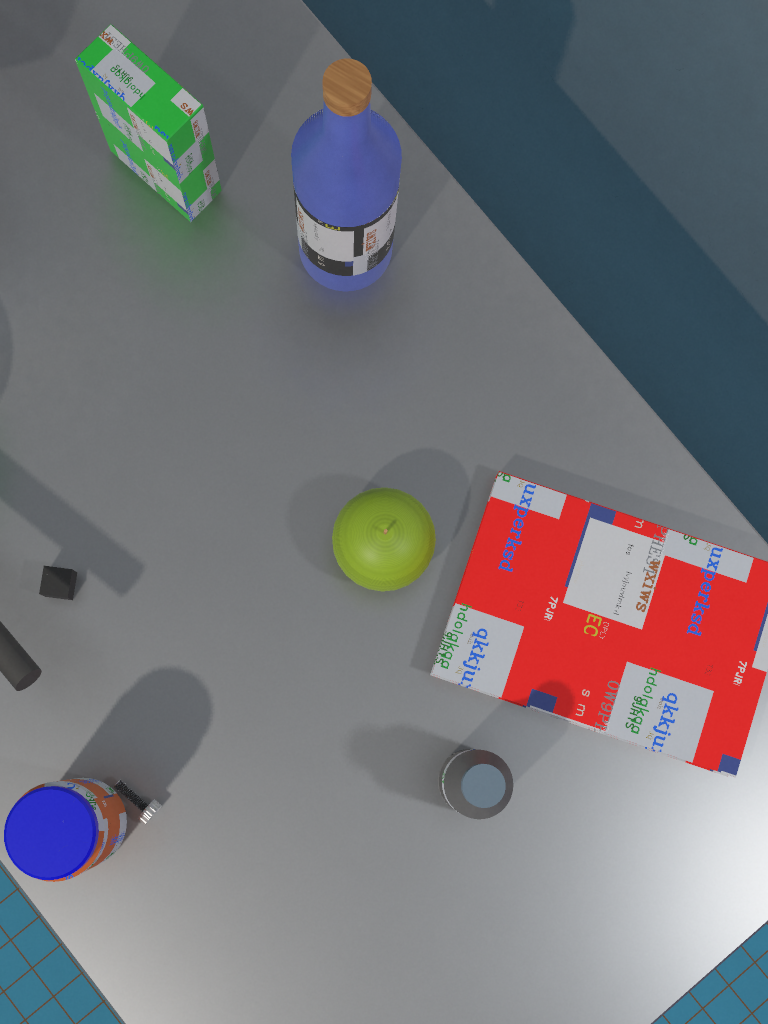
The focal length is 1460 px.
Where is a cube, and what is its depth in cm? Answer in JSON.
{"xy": [58, 582], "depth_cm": 111.7}
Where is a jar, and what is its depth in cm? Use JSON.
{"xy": [64, 828], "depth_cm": 98.2}
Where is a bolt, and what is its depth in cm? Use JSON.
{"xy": [139, 802], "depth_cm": 110.3}
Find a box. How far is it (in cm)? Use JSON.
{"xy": [151, 122], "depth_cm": 102.6}
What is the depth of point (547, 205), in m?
1.651
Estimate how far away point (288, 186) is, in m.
1.194
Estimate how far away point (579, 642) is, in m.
1.119
